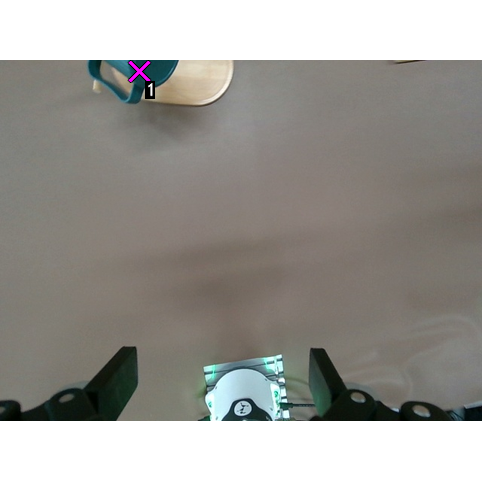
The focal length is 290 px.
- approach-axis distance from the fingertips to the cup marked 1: 6.8 inches
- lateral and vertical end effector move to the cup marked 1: left 4.1 inches, up 9.3 inches
